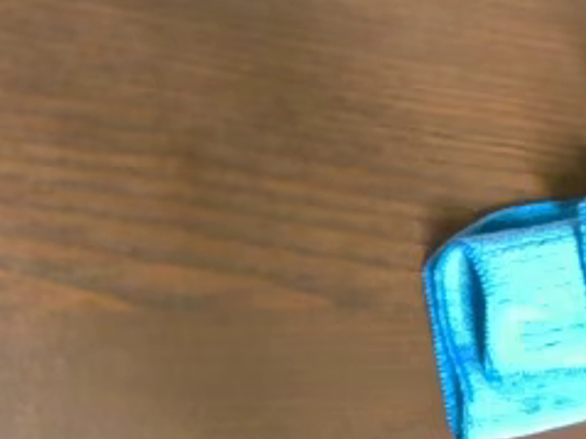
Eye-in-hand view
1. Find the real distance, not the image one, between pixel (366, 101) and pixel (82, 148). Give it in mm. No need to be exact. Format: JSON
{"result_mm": 137}
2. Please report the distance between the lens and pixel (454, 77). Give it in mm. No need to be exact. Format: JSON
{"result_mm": 429}
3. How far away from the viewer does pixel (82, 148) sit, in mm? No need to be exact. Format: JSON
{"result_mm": 371}
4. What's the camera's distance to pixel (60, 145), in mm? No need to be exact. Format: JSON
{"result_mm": 369}
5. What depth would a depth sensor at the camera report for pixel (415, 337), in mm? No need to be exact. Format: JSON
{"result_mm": 385}
